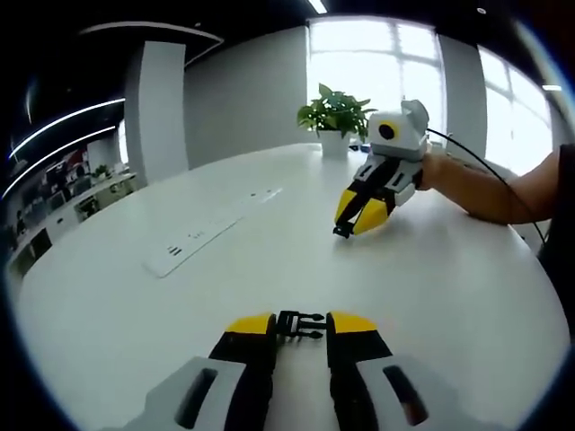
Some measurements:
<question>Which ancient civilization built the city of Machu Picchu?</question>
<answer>The Inca</answer>
<question>Determine whether the white table at (431, 296) is positioned farther from the camera than the spot at (141, 275).</question>
<answer>no</answer>
<question>In the actual world, the spot at (347, 198) is how far from the potted plant at (334, 115) (inches)? A rough figure will do. Digits only.</question>
<answer>26</answer>
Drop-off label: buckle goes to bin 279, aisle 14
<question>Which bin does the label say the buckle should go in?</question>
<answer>The buckle should go in bin 279.</answer>
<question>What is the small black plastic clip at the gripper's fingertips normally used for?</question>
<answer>Fastening straps together</answer>
<question>Depth to the spot at (156, 170), please. Answer in inches. A rough figure will do. Digits only.</question>
<answer>72</answer>
<question>What's the depth to the potted plant at (334, 115) (inches)? A rough figure will do. Digits only.</question>
<answer>28</answer>
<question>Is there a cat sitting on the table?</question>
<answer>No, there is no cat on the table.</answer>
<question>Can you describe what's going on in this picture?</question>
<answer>A gripper with yellow and black fingers is at the bottom of the view with a small black plastic clip between its tips, above a large white table. A second, similar gripper is at the right beside a person's arm. Behind them are a leafy plant in a white pot, bright windows and an office area.</answer>
